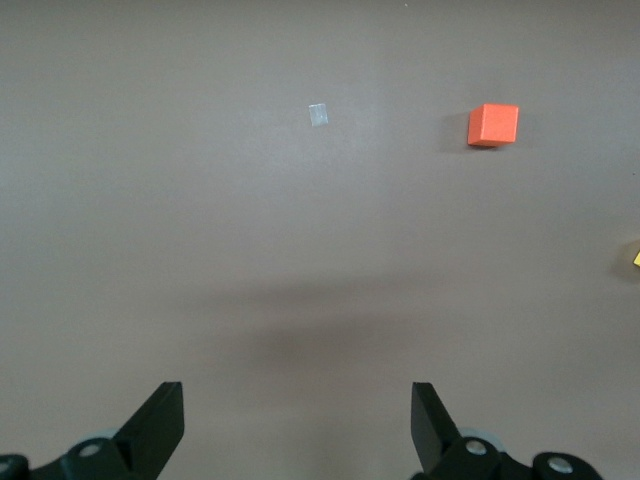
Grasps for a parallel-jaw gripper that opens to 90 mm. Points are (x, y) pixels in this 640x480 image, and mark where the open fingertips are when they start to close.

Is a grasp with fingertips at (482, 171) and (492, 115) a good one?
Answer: No

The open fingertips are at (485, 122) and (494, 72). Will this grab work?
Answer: No

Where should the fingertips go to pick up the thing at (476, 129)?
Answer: [[469, 149], [506, 100]]

